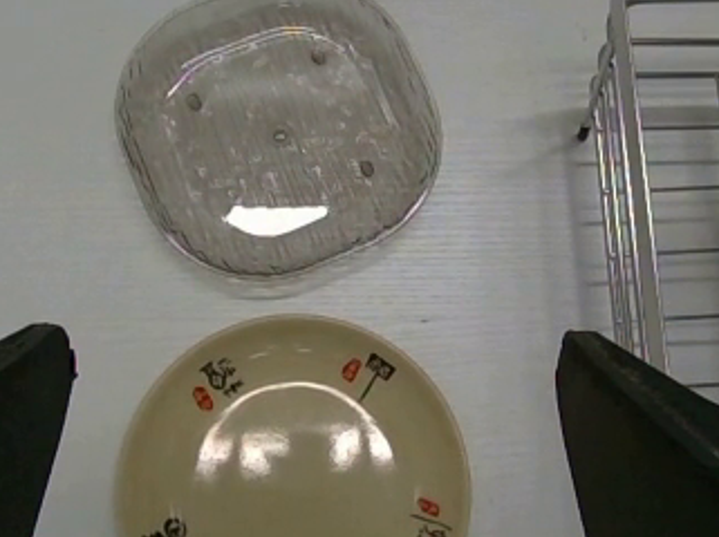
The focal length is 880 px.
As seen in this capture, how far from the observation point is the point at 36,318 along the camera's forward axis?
40.2 centimetres

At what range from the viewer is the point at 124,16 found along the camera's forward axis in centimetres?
43.6

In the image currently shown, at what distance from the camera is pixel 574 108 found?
1.450 ft

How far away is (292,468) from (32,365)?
267 mm

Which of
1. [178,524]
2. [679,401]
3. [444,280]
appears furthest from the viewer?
[444,280]

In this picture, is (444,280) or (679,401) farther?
(444,280)

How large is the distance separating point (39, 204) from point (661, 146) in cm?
30.6

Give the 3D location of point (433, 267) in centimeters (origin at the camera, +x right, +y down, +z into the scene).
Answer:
(3.5, -0.1, 41.9)

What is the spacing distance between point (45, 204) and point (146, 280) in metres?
0.062

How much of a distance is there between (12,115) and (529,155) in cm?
25.4

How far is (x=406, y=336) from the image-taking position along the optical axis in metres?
0.411

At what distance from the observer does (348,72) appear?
0.432m

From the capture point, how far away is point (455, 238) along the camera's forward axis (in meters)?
0.423

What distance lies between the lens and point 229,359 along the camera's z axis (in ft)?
1.293

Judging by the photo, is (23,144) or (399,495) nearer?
(399,495)

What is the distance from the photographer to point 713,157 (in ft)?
1.446

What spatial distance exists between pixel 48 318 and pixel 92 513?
0.090 m

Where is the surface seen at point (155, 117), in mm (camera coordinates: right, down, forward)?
(-98, -73, 420)

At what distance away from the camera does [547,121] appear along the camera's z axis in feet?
1.441

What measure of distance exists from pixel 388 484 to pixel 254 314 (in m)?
0.098

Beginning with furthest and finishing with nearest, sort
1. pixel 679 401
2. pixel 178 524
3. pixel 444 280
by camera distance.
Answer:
1. pixel 444 280
2. pixel 178 524
3. pixel 679 401

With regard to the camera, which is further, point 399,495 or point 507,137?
point 507,137

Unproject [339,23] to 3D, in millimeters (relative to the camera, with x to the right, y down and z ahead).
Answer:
(-10, -122, 435)
